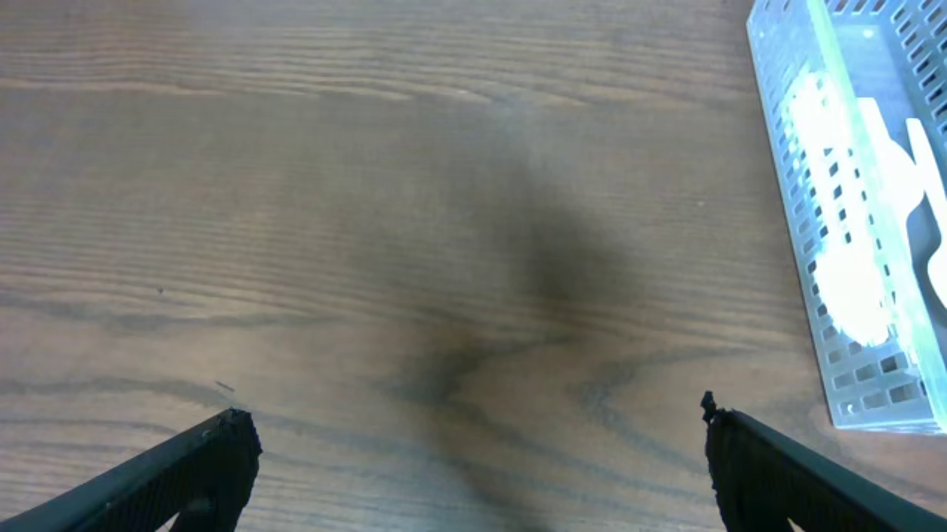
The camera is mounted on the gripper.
<question>how far r the fingers from the white basket @ (807, 266)</question>
<answer>It's 281 mm.</answer>
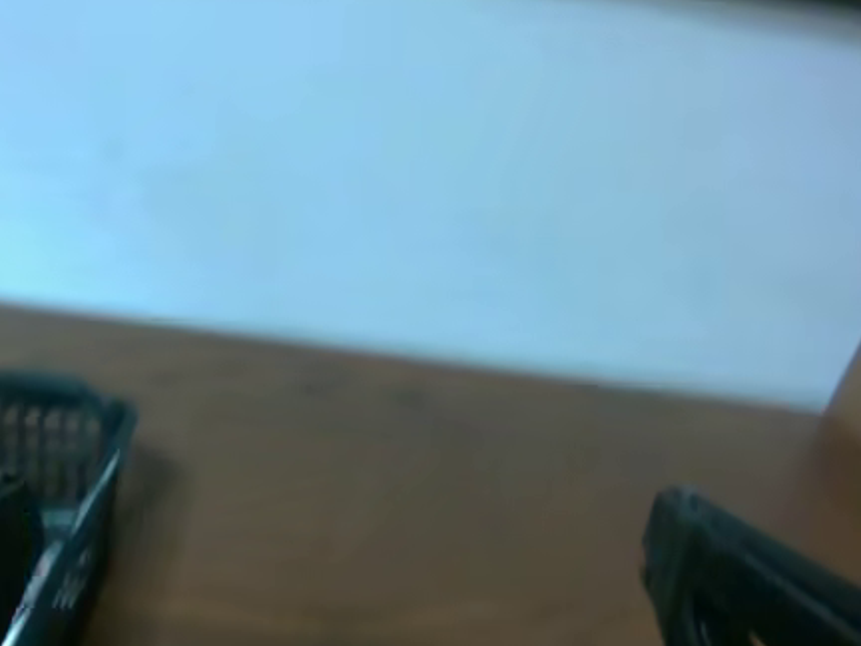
<question>how far r the fingers from the black basket @ (56, 445)</question>
<answer>It's 333 mm.</answer>
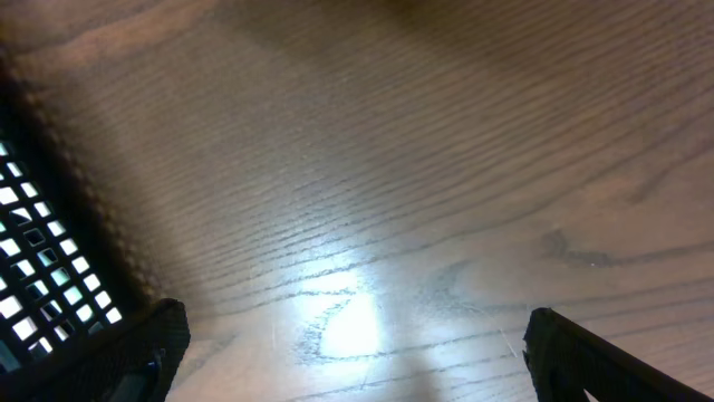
<question>how far r the fingers from the dark basket @ (32, 246)</question>
<answer>It's 190 mm.</answer>
